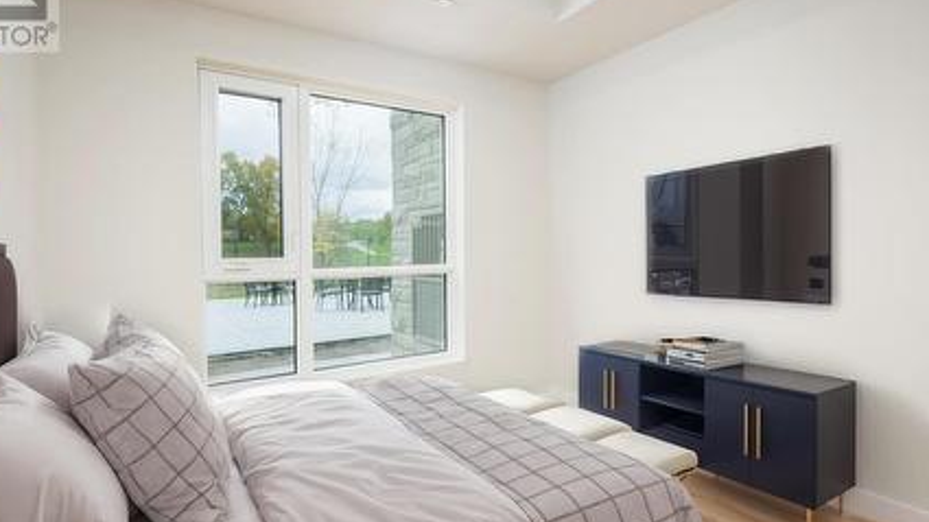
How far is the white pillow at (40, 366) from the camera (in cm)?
135.4
